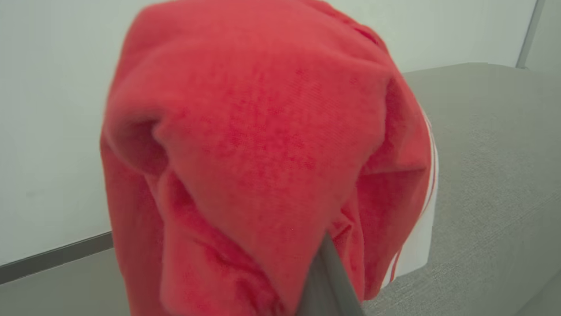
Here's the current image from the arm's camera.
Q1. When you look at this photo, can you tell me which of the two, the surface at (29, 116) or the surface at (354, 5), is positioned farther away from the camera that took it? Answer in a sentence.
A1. Comparing the surface at (354, 5) and the surface at (29, 116), the more distant object is the surface at (354, 5).

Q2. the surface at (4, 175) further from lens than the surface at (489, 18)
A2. no

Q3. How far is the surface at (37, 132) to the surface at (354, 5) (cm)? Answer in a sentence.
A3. The straight-line distance between the surface at (37, 132) and the surface at (354, 5) is 75.1 cm.

